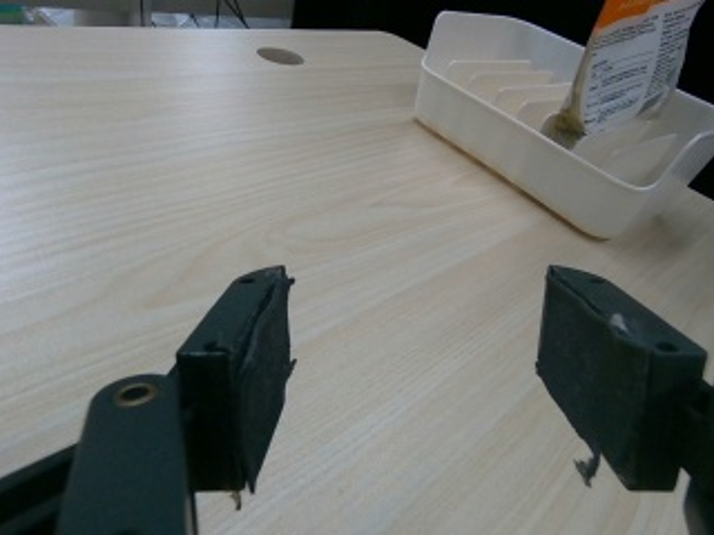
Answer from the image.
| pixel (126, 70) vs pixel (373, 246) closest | pixel (373, 246) |
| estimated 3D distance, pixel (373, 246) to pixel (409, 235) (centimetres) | 3 |
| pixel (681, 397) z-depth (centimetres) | 7 |
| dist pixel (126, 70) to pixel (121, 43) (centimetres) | 6 |
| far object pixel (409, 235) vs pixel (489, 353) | pixel (409, 235) |
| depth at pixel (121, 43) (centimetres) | 44 |
